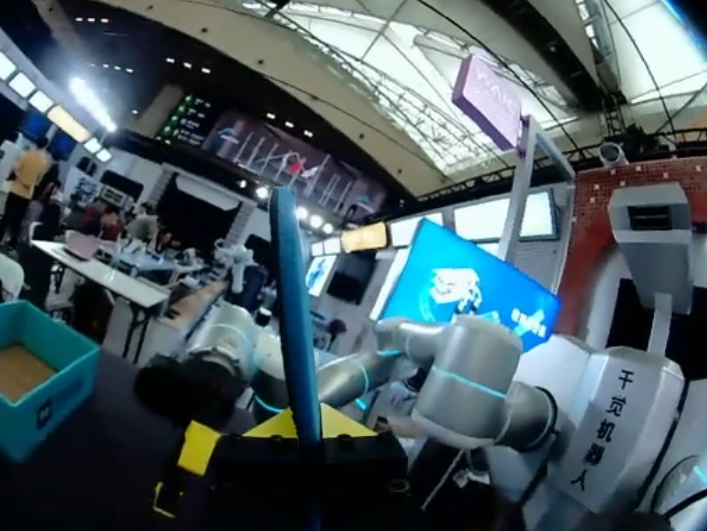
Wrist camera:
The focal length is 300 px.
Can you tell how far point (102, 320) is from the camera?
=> I'd say 1876 millimetres.
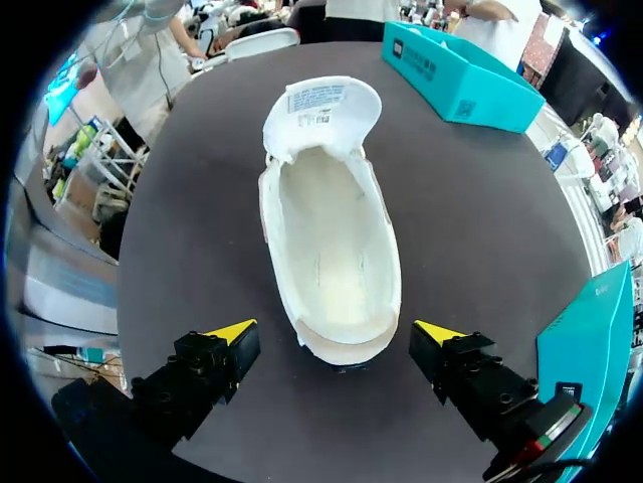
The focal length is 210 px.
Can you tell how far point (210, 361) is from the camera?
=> I'd say 61 millimetres.
